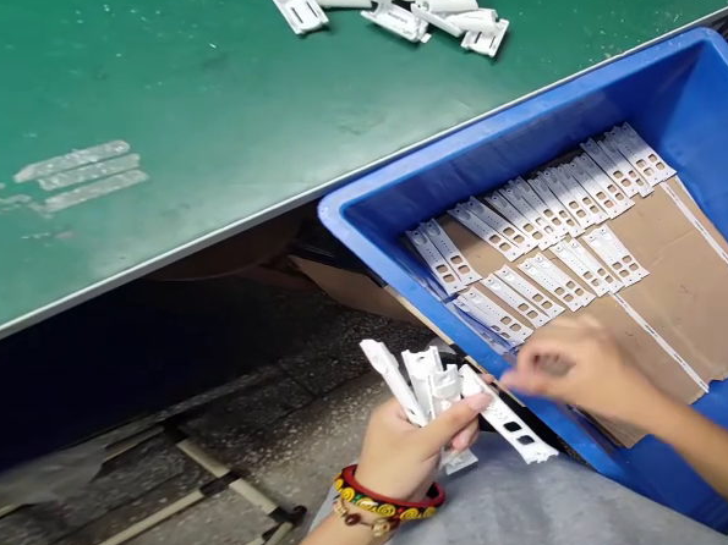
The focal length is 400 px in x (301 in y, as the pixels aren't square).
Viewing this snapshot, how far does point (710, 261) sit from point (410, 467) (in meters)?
0.492

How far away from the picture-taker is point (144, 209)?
36.9 centimetres

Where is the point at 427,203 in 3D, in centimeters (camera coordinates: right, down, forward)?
(6.7, -10.9, 50.6)

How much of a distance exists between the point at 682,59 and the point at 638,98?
0.091 m

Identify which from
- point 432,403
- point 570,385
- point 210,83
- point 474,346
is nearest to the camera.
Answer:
point 570,385

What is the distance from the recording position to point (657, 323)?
44.6 centimetres

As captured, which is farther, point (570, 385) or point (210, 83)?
point (210, 83)

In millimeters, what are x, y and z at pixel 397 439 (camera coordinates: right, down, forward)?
(16, 139, 269)

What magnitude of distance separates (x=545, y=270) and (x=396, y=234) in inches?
7.21

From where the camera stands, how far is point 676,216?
1.433 feet

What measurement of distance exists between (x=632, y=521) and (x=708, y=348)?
388 mm

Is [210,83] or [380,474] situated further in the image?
[210,83]

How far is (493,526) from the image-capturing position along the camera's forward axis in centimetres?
24.9

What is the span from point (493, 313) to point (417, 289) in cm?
20.6

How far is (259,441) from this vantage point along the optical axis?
142.7 centimetres

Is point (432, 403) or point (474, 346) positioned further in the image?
point (474, 346)

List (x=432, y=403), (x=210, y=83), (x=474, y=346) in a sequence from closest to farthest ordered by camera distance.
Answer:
1. (x=432, y=403)
2. (x=474, y=346)
3. (x=210, y=83)

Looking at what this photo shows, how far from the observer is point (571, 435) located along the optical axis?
29.3 centimetres

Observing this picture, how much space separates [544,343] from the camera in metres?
0.258

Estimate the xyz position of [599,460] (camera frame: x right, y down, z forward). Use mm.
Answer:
(177, 212, 284)

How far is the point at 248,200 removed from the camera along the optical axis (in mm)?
353

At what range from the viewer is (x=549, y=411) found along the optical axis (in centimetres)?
30.0

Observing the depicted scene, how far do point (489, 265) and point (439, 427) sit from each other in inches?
11.55
